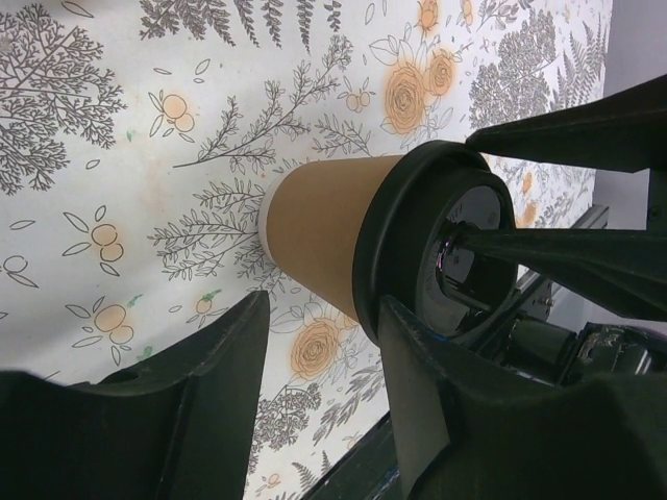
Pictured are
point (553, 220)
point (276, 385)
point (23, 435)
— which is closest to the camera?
point (23, 435)

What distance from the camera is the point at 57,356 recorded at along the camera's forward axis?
0.165m

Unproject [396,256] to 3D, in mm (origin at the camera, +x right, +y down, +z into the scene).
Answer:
(24, 1, 138)

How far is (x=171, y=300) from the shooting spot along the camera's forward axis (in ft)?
0.630

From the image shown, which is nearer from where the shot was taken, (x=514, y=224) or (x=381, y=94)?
(x=514, y=224)

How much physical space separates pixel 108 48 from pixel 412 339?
0.498 ft

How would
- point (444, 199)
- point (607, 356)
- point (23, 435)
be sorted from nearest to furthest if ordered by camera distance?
point (23, 435) < point (444, 199) < point (607, 356)

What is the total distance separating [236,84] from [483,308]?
0.486 feet

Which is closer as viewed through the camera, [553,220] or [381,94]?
[381,94]

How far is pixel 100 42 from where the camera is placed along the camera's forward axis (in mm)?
150

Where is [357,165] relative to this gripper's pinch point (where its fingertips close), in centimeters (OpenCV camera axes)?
(1.5, -5.5, 2.2)

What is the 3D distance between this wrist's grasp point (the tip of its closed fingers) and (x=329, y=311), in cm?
11.8

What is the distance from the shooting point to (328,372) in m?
0.279

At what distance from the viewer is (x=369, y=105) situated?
24.6cm

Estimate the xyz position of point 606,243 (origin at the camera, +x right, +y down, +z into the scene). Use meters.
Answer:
(0.085, -0.003, 0.123)

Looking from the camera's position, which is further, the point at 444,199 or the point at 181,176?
the point at 181,176

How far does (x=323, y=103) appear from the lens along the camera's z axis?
223mm

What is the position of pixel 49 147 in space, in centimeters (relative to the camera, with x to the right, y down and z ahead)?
(-10.1, -3.9, 14.7)

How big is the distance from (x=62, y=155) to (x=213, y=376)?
0.120m

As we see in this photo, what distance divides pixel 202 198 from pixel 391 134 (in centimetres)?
13.4

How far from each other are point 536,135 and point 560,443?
127mm

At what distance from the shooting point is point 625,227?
0.606 metres

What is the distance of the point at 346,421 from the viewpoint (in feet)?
1.003

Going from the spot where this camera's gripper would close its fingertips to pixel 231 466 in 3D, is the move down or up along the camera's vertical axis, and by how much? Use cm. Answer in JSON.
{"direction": "down", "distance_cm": 3.2}

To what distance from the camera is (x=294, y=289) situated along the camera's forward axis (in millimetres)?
241

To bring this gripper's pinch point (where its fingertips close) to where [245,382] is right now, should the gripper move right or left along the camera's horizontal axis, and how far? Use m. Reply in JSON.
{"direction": "left", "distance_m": 0.020}

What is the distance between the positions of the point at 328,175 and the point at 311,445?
0.199 meters
